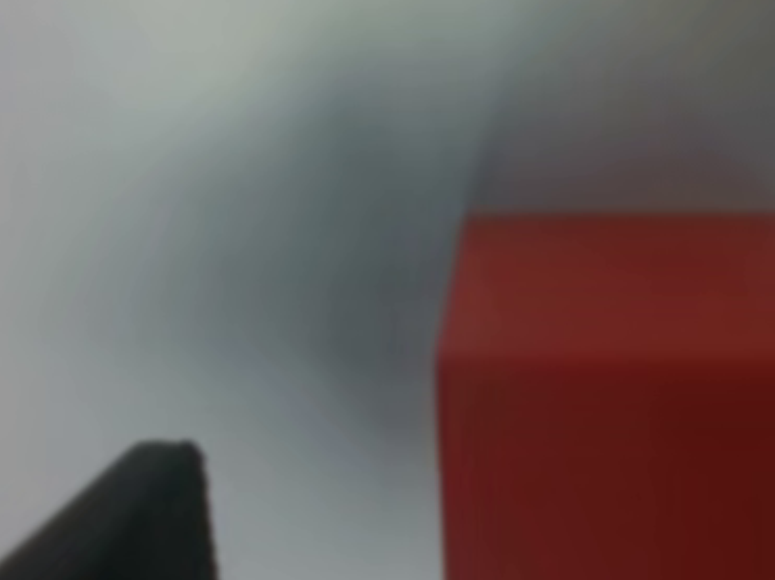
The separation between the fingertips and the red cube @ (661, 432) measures 21 mm.
